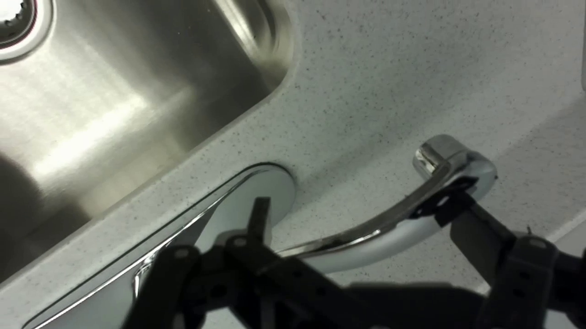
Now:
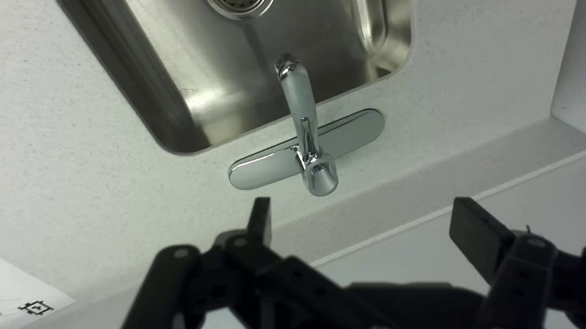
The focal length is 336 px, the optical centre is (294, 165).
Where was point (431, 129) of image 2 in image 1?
[388, 166]
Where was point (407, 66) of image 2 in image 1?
[298, 70]
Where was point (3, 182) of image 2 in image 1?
out of view
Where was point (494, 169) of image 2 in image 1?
[517, 207]
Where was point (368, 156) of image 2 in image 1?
[292, 237]
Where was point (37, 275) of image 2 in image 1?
out of view
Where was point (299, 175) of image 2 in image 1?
hidden
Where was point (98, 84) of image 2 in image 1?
out of view
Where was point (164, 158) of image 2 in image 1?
out of view
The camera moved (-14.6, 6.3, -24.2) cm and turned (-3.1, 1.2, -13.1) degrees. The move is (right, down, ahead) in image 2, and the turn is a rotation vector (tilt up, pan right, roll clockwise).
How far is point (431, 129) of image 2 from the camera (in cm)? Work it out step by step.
In image 1: (388, 166)
Lens distortion: small
Corrected for the turn = (388, 166) rotated by (3.1, -1.2, 13.1) degrees = (380, 168)
Parallax in x = 380 - 431 = -51 px
Pixels from centre = 380 - 294 = 86 px
Depth = (focal length × move right - pixels from centre × move ahead) / parallax = (336 × (-14.6) - 86 × (-24.2)) / (-51) = (-4905.6 - (-2081.2)) / (-51) = -2824.4 / (-51) = 55.4 cm
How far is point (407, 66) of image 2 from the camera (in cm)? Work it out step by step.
In image 1: (298, 70)
Lens distortion: small
Corrected for the turn = (298, 70) rotated by (3.1, -1.2, 13.1) degrees = (315, 53)
Parallax in x = 315 - 407 = -92 px
Pixels from centre = 315 - 294 = 21 px
Depth = (focal length × move right - pixels from centre × move ahead) / parallax = (336 × (-14.6) - 21 × (-24.2)) / (-92) = (-4905.6 - (-508.2)) / (-92) = -4397.4 / (-92) = 47.8 cm
